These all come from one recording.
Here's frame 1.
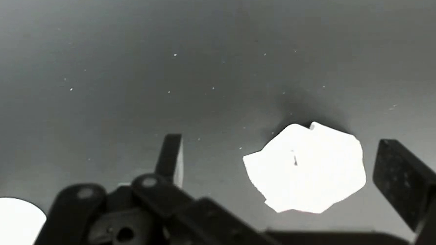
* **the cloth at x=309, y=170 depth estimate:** 18.4 inches
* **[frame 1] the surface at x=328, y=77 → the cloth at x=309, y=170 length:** 4.8 inches
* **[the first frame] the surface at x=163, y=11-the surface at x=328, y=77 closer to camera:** the surface at x=163, y=11
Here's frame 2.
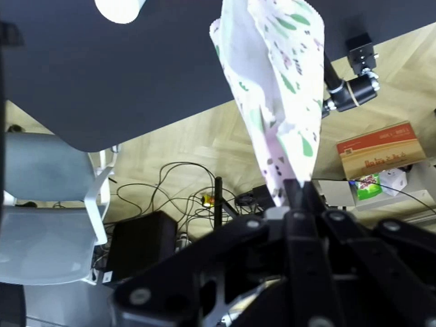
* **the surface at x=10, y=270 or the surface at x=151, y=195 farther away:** the surface at x=151, y=195
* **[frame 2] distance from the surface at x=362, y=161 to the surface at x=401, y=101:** 14.6 inches
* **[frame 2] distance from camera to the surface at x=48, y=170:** 61.9 inches
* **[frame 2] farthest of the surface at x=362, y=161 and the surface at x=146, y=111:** the surface at x=362, y=161
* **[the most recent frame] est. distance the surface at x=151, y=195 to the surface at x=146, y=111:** 67.9 inches
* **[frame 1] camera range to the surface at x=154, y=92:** 16.1 inches
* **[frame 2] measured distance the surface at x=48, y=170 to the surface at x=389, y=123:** 68.9 inches
